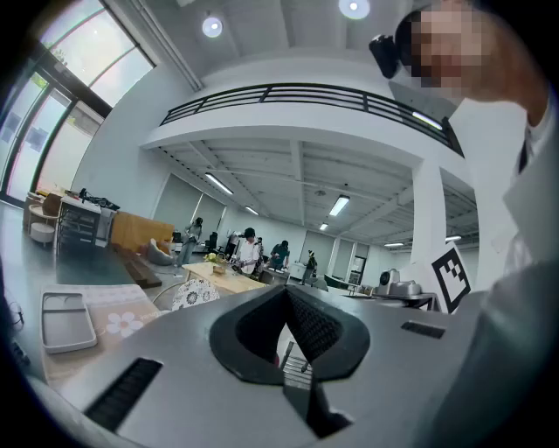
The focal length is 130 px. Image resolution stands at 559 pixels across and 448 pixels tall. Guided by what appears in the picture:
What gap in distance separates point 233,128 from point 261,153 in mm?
860

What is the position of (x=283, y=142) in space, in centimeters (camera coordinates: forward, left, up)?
(176.1, -2.0, 117.7)

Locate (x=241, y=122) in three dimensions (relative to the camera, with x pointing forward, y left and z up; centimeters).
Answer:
(130.2, 47.7, 117.2)

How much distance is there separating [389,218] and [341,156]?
269.9 centimetres

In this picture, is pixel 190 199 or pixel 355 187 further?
pixel 190 199

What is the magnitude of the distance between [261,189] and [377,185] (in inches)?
118.82

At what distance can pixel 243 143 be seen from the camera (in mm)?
1996

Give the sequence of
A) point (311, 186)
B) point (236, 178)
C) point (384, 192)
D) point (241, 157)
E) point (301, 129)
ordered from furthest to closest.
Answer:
point (236, 178) > point (311, 186) > point (241, 157) > point (384, 192) > point (301, 129)

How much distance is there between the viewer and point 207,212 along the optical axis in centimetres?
489.6

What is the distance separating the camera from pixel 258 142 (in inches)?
74.36

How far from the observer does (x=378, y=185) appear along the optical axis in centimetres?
194.6

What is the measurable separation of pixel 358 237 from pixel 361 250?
23.60 inches

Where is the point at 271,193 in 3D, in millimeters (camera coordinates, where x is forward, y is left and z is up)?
(4046, 337, 895)

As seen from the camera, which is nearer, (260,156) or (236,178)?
(260,156)

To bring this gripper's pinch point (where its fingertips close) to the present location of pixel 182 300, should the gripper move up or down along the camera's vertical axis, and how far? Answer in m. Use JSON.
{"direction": "down", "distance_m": 0.528}

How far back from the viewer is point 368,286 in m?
4.875

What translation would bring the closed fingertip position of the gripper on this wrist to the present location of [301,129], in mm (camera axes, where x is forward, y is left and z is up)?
(1052, -191, 996)

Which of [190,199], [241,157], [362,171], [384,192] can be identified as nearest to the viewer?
[362,171]

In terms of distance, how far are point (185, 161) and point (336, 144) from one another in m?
4.078

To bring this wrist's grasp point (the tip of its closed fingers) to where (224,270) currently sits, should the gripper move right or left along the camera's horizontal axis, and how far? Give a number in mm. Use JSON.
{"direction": "left", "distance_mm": 979}

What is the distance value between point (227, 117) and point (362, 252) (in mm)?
6183

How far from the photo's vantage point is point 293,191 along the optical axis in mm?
3377

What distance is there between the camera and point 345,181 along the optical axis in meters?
2.220

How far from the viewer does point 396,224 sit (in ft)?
10.703

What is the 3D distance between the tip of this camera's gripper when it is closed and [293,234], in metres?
5.257

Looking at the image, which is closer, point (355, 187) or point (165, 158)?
point (355, 187)

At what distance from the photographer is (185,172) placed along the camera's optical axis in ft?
12.282
